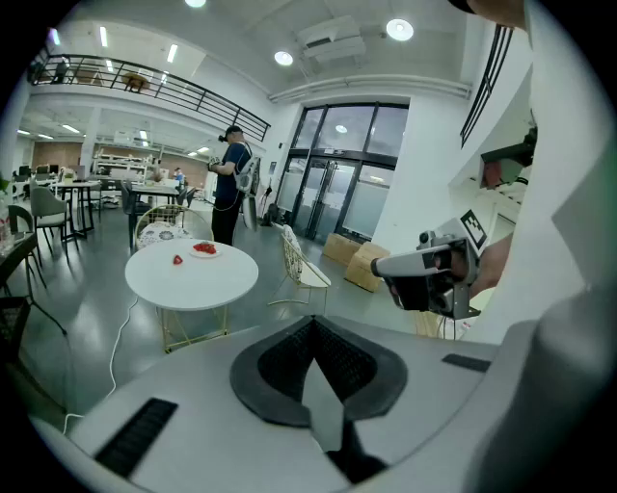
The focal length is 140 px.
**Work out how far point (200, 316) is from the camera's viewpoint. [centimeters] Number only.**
90.2

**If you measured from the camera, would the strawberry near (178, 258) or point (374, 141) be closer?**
strawberry near (178, 258)

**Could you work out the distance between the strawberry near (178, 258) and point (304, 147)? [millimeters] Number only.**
4852

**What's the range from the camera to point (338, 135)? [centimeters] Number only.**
353.0

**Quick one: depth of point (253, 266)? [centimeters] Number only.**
58.6

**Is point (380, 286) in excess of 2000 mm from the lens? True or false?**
true

